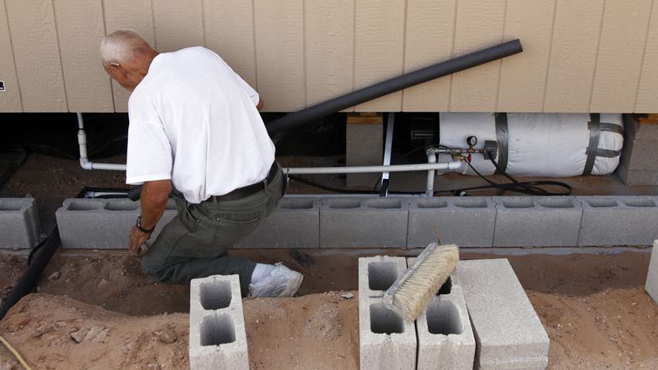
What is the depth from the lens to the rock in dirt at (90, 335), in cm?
303.5
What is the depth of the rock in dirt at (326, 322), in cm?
297.3
